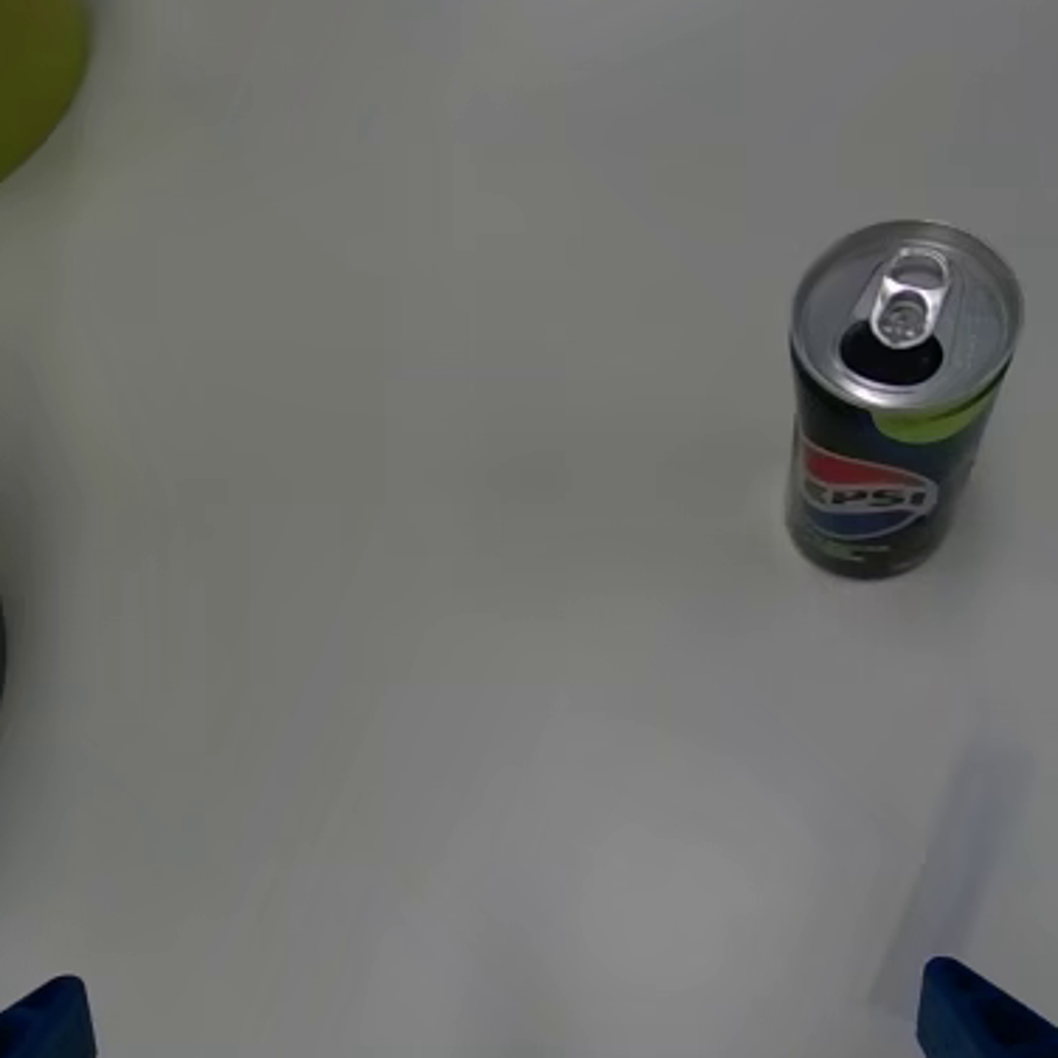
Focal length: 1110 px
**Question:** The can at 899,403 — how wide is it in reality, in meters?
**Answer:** Roughly 0.047 metres.

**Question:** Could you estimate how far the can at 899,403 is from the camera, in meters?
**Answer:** Looks like 0.251 metres.

